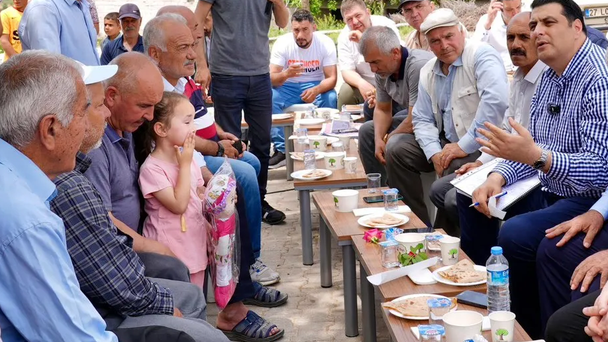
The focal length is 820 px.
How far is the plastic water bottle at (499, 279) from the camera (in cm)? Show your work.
Opposite edges: (495, 246), (499, 311)
Actual size ≈ 23.0 cm
Size in the image = √((499 − 495)² + (311 − 246)²) = 65 px
Depth = focal length × actual size / size in the image = 820 × 23.0 / 65 = 290.2 cm
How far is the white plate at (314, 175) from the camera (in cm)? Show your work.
Opposite edges: (290, 175), (332, 173)
Actual size ≈ 27.9 cm
Size in the image = √((332 − 290)² + (175 − 173)²) = 42 px
Depth = focal length × actual size / size in the image = 820 × 27.9 / 42 = 544.7 cm
